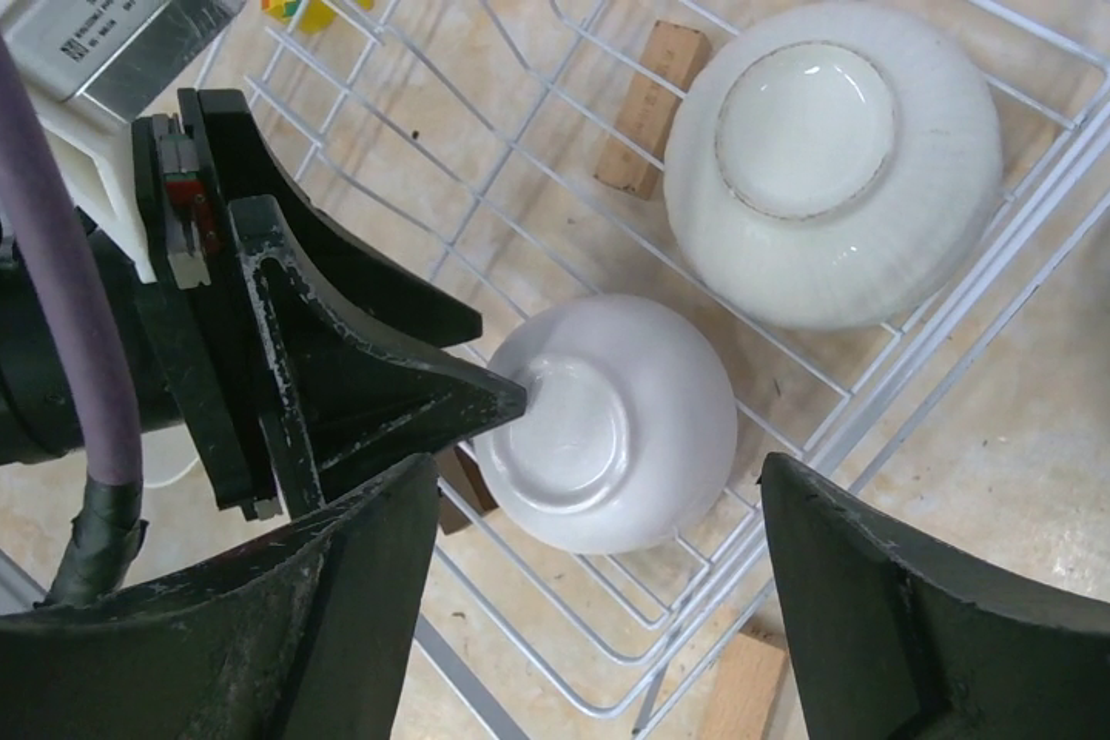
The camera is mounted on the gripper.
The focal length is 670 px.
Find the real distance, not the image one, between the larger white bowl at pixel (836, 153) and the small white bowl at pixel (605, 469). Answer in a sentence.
distance from the larger white bowl at pixel (836, 153) to the small white bowl at pixel (605, 469) is roughly 0.128m
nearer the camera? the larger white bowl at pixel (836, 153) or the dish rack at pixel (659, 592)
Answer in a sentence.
Comparing the larger white bowl at pixel (836, 153) and the dish rack at pixel (659, 592), the smaller distance from the camera belongs to the larger white bowl.
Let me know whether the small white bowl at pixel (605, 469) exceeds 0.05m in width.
yes
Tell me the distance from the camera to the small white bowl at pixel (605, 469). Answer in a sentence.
The distance between the lens and the small white bowl at pixel (605, 469) is 0.238m.
